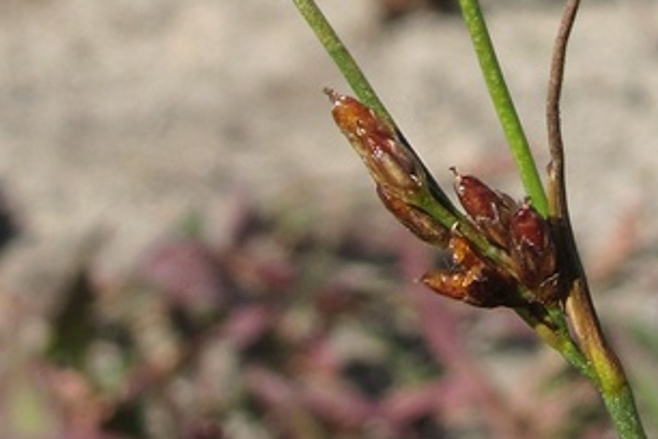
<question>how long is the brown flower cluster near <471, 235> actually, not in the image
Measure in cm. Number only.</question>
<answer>1.3</answer>
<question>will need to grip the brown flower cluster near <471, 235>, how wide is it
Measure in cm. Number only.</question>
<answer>0.5</answer>
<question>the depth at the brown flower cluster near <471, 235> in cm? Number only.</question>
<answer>14.8</answer>
